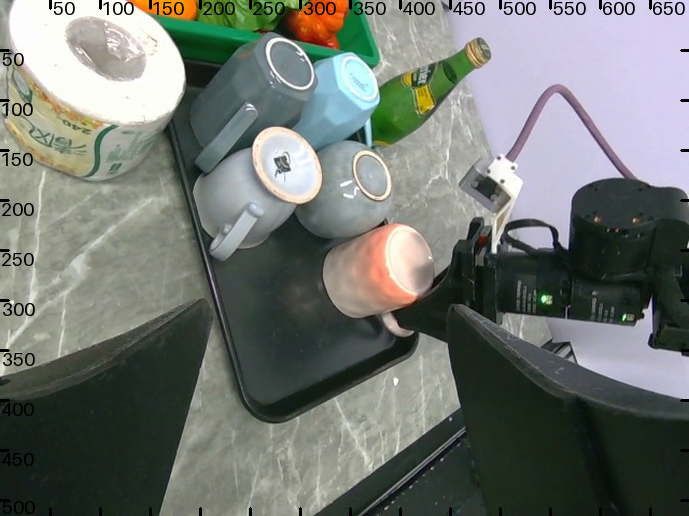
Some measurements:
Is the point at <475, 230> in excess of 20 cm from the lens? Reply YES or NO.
YES
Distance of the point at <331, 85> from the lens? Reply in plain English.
Its depth is about 39.0 cm.
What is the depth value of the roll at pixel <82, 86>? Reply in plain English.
Around 25.2 cm.
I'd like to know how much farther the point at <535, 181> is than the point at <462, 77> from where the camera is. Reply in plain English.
34.2 cm.
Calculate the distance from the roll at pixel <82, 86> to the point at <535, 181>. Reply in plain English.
They're about 75.8 cm apart.
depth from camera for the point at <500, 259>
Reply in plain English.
Roughly 36.2 cm from the viewpoint.
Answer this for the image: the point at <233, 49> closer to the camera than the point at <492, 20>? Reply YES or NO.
YES
